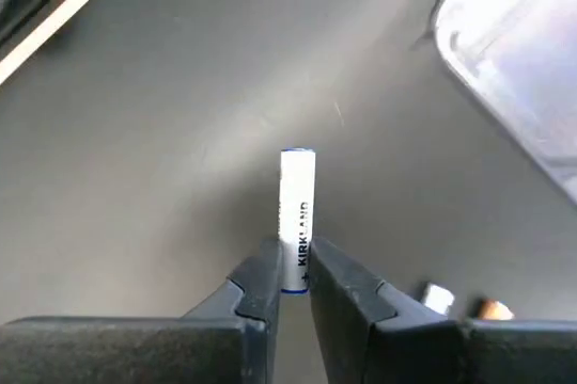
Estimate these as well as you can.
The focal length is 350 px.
**How much distance separates the camera from the white battery seen at <298, 222>?
[A] 3.9 inches
[B] 0.9 inches
[C] 1.8 inches**
[A] 3.9 inches

**How long is the white battery seen at <298, 222> in actual size?
[A] 0.8 inches
[B] 1.6 inches**
[B] 1.6 inches

